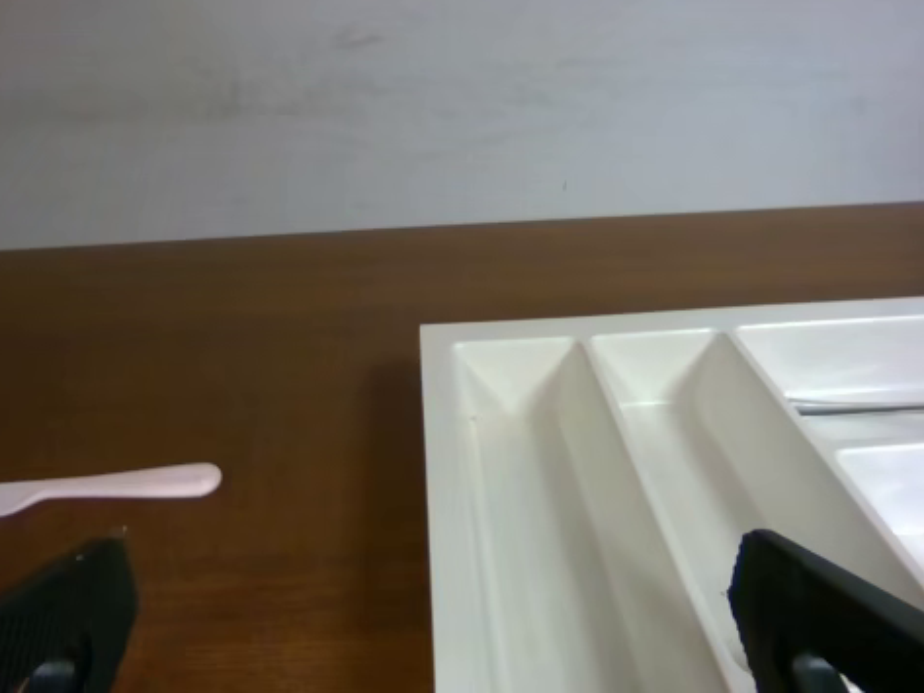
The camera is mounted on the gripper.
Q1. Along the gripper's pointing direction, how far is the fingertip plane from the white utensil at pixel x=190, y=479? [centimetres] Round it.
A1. 20

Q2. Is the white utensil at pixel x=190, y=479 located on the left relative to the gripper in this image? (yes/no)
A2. Yes

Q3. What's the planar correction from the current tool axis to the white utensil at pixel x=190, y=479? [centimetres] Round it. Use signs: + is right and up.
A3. (-13, -14)

